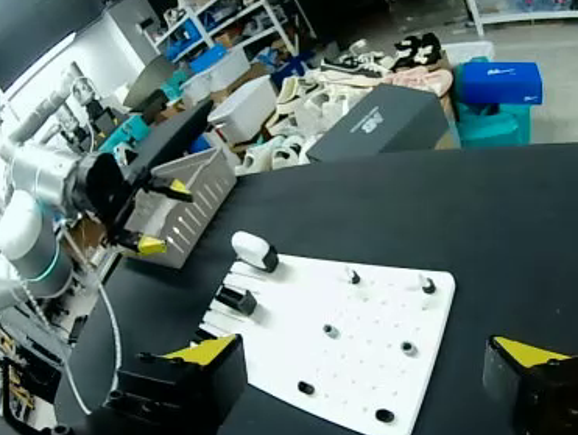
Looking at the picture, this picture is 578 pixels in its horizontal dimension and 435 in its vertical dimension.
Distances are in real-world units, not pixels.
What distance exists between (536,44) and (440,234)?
2.569 m

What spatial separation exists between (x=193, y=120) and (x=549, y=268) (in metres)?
1.591

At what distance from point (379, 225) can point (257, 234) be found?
196mm

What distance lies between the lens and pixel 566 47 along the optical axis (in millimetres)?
1504

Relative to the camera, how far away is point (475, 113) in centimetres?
110.8

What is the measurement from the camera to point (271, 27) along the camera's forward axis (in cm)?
324.2

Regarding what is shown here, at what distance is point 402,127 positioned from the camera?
0.711 m

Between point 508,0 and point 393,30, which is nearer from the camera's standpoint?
point 508,0

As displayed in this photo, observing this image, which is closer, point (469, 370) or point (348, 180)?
point (469, 370)

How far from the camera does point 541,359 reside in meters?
0.072

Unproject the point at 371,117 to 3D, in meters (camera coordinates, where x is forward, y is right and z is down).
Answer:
(0.789, 0.202, -0.255)

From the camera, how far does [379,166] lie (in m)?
0.440

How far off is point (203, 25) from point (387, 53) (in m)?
2.490

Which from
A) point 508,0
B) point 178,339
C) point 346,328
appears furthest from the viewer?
point 508,0

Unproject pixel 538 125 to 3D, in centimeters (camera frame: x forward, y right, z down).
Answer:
(123.4, 120.2, -47.6)

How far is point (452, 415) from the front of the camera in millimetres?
191

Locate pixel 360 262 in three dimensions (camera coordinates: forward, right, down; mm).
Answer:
(345, 76, 49)

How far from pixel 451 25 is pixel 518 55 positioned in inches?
49.83

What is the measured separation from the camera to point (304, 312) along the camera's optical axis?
333 millimetres

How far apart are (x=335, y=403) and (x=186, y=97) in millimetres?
3221

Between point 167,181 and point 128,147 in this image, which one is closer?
point 167,181

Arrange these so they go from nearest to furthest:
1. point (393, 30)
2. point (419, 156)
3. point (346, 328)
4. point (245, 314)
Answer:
point (346, 328), point (245, 314), point (419, 156), point (393, 30)

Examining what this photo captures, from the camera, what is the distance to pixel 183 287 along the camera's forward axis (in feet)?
1.690
